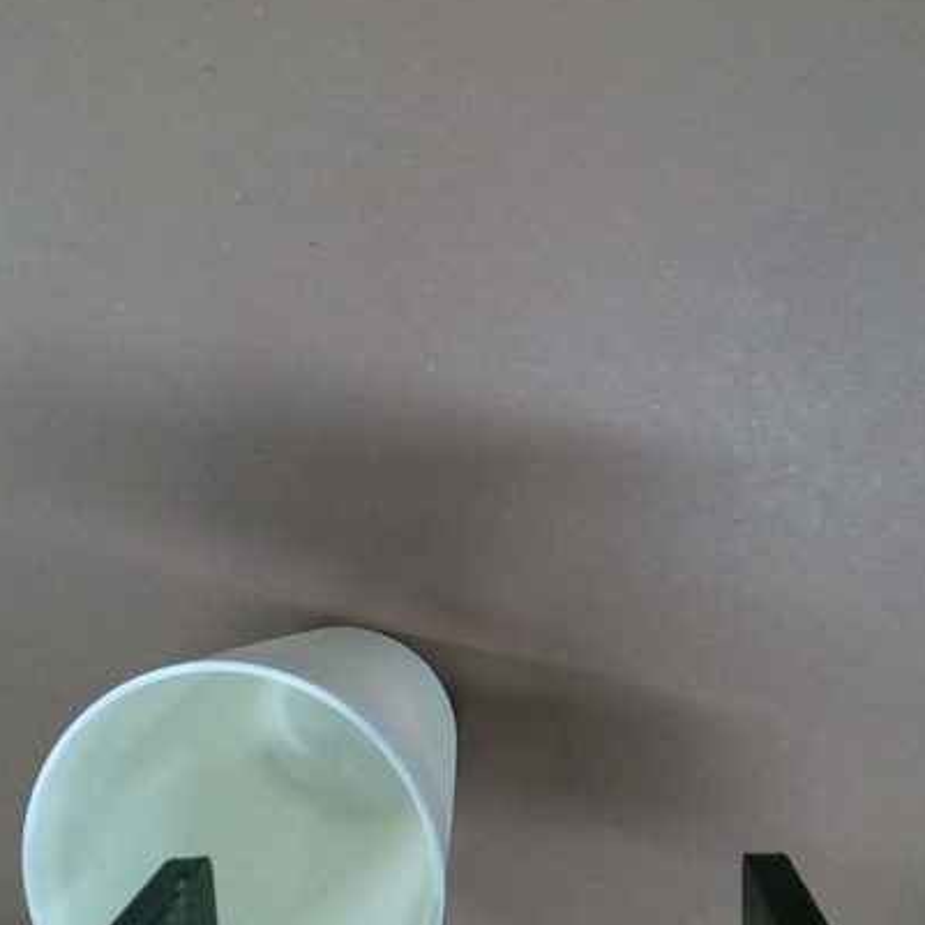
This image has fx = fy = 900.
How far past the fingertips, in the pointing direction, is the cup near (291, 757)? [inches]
2.7 inches.
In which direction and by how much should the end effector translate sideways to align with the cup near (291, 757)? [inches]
2.1 inches left.
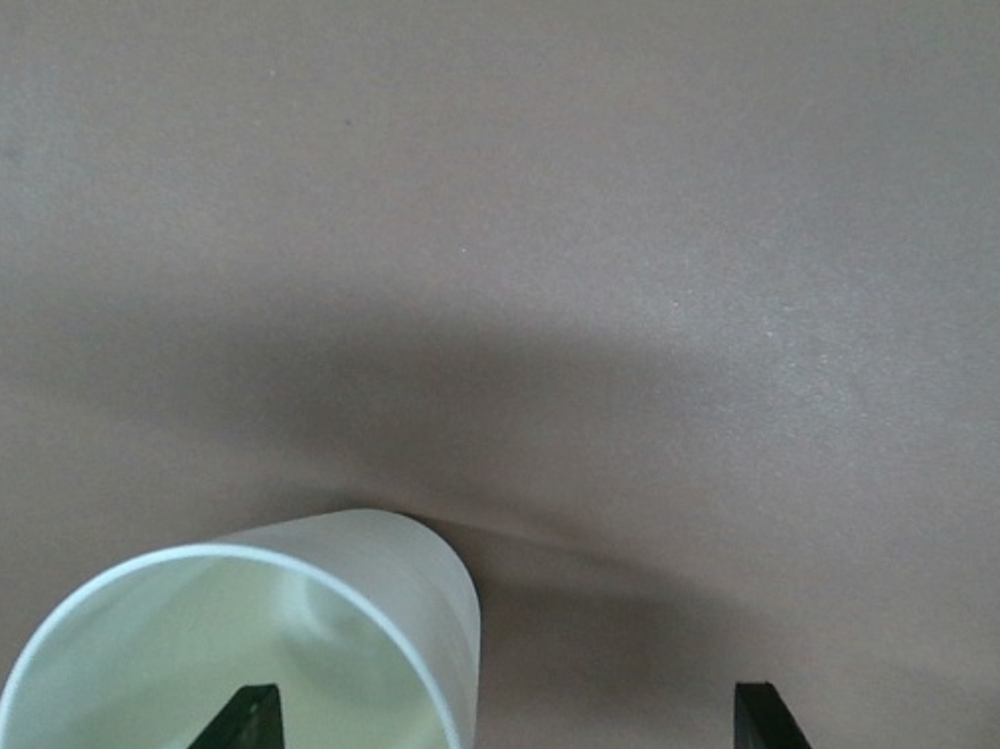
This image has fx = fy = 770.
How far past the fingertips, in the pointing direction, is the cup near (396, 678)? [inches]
1.2 inches.
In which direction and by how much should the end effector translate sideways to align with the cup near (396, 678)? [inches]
1.2 inches left.
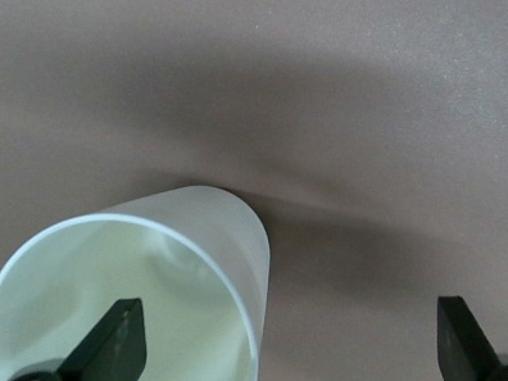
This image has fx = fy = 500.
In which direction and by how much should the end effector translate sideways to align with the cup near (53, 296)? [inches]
2.8 inches left.
